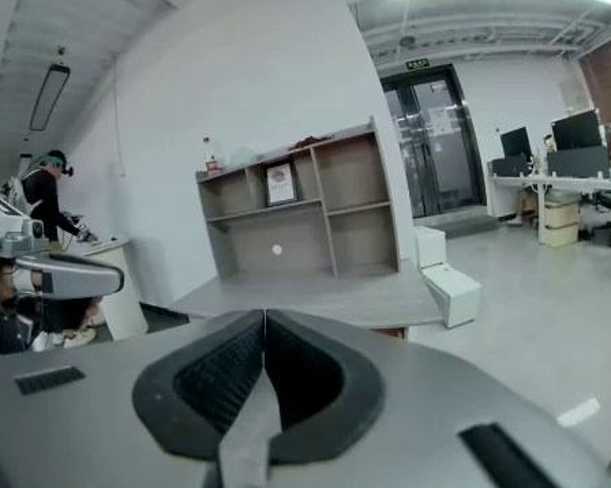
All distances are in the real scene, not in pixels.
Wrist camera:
spatial distance the spot at pixel (x=434, y=122) to the spot at pixel (x=368, y=72): 10 feet
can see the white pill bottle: false
distance camera to the desk at (x=347, y=301): 2 feet
